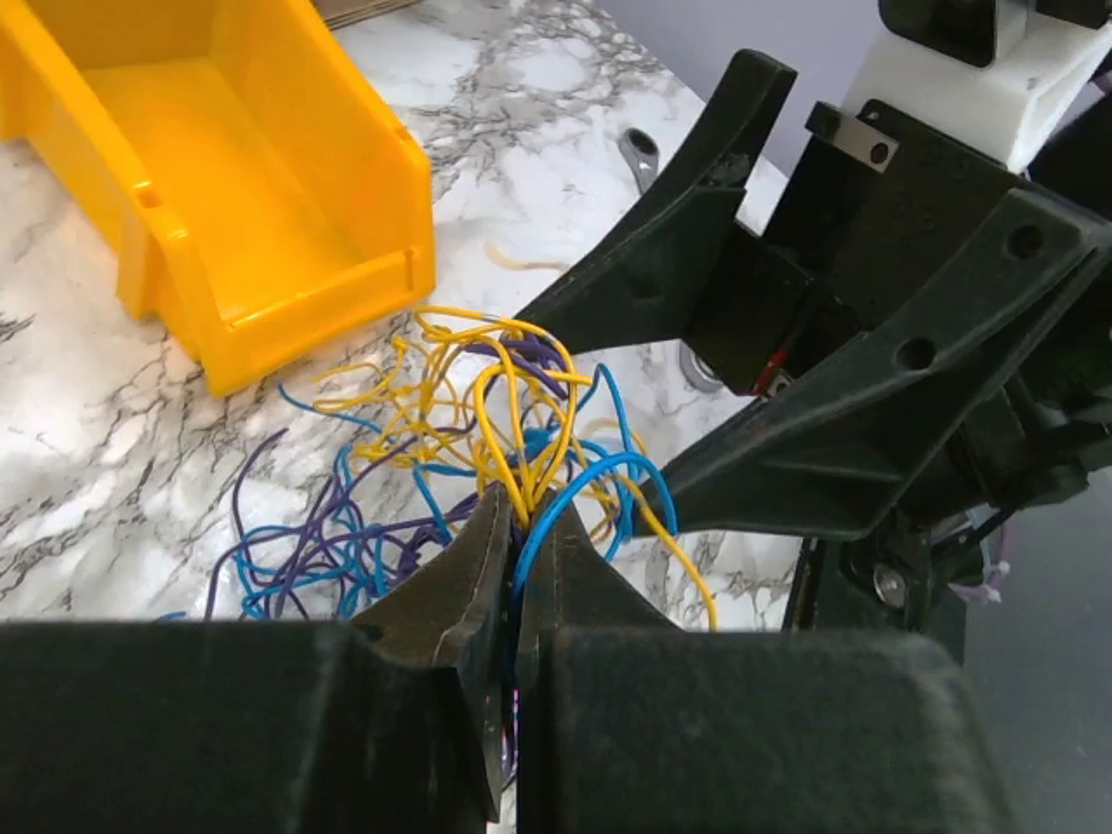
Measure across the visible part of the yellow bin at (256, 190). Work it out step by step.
Physical size ~ 12.7 cm
Edges: (101, 230), (341, 52)
Size in the image = sqrt((341 - 101)**2 + (230 - 52)**2) = 299 px
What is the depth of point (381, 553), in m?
0.289
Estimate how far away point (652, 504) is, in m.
0.165
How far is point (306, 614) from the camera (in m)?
0.267
